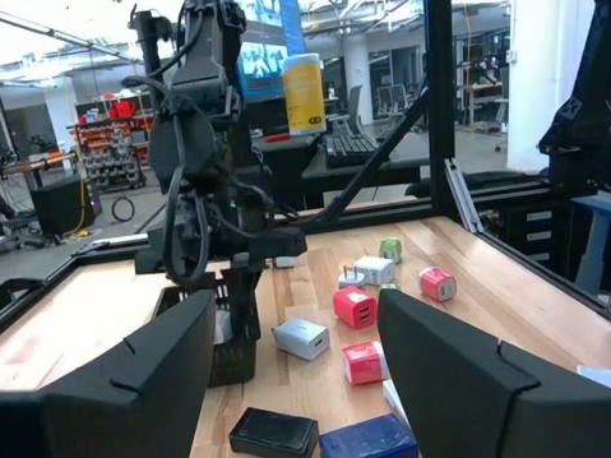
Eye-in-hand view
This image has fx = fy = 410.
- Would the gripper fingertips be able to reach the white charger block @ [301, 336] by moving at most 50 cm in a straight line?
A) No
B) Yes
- B
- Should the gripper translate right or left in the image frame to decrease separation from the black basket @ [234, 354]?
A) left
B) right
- A
